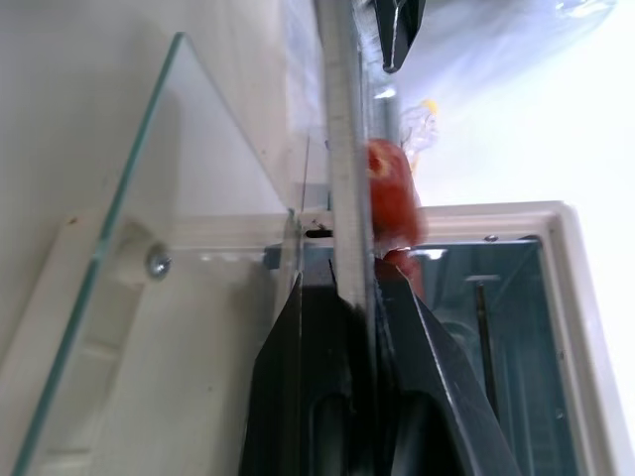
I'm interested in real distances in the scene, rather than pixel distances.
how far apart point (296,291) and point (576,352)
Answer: ~7.9 in.
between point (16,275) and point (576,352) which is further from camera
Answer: Point (576,352).
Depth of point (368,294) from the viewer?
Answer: ~2.6 in.
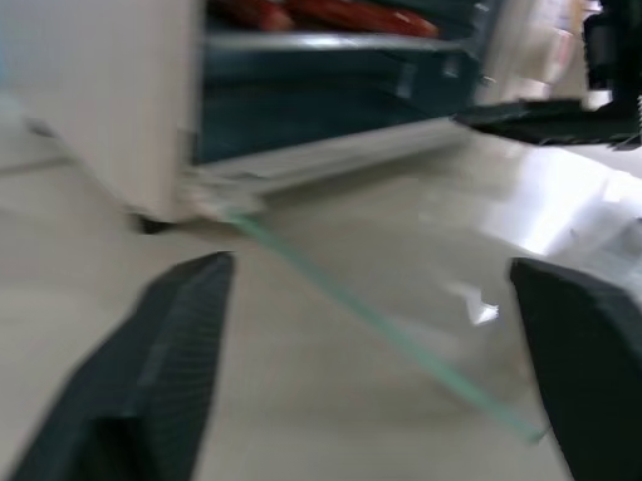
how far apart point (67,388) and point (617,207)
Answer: ~14.6 in.
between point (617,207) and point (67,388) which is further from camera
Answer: Point (617,207).
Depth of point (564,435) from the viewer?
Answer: ~3.0 in.
